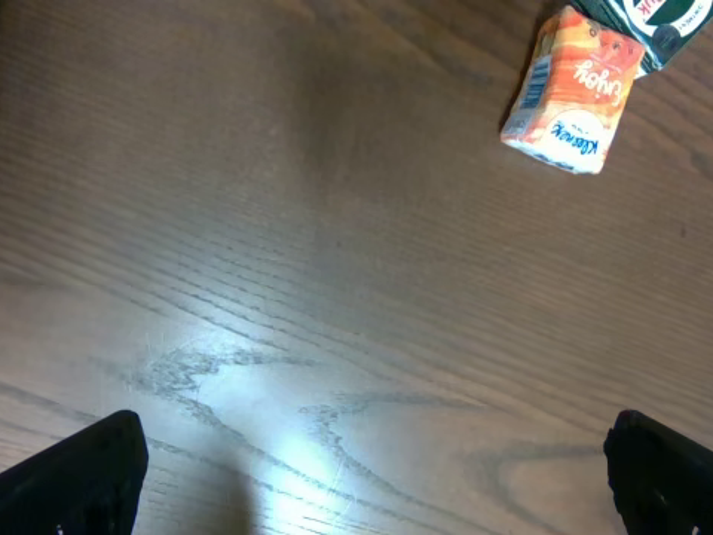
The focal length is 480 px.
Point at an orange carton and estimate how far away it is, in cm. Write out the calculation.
Pixel: (562, 125)
Edges: (527, 73), (623, 109)
Size in pixels = sqrt((623 - 527)^2 + (109 - 73)^2) = 103 px
True size ≈ 5.4 cm
Distance from the camera = focal length * true size / size in pixels = 480 * 5.4 / 103 = 25.2 cm
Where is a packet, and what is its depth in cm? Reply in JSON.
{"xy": [663, 23], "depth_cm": 25.4}
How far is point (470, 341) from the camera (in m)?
0.296
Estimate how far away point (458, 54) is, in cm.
27.1
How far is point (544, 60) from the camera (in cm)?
25.5
